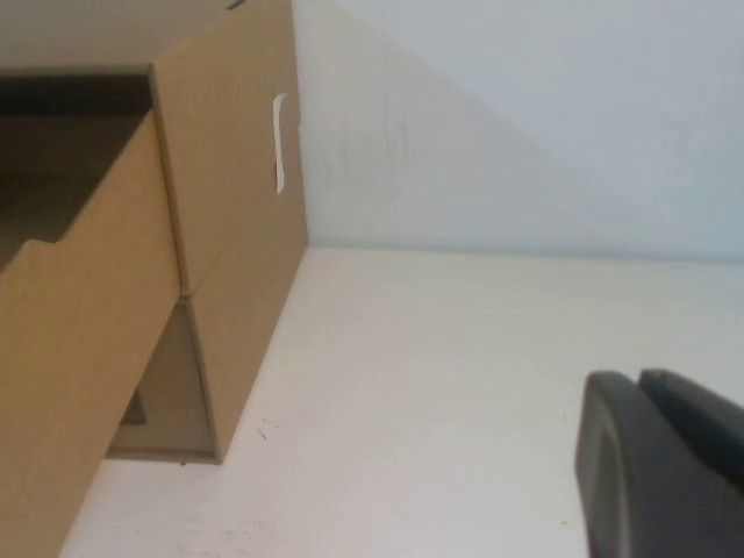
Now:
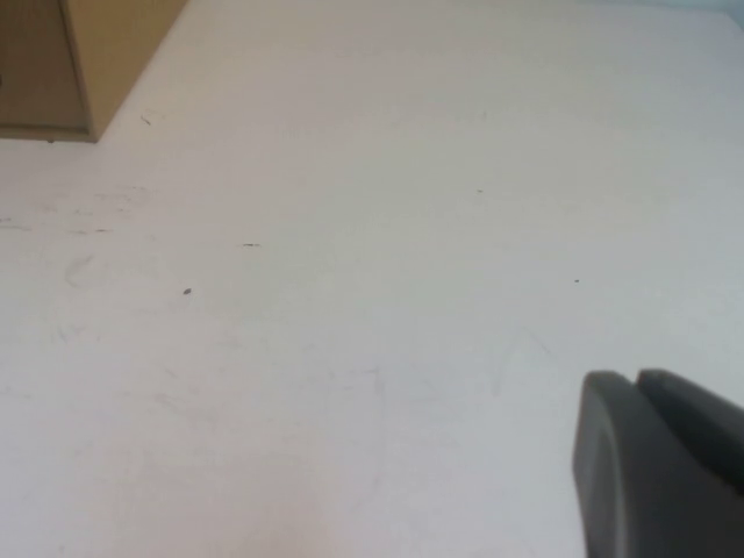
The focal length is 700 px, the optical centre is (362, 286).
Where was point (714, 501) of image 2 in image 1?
on the gripper
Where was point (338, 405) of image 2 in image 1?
out of view
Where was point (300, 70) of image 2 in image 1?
[393, 362]
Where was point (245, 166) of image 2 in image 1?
[349, 491]
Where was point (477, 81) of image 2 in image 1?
[556, 374]
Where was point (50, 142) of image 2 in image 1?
[182, 464]
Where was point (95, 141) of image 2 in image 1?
[220, 462]
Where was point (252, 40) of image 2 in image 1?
[350, 325]
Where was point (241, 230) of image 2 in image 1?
out of view
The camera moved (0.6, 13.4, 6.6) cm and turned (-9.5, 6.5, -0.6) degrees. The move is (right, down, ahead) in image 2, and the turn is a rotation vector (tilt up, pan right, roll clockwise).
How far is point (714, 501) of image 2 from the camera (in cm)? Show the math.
Match in image 1: it moves with the camera, so can't triangulate
Depth by eye ≈ 7.5 cm
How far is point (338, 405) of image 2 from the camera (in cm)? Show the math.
Match in image 1: out of view, so can't triangulate
Depth by eye ≈ 29.0 cm
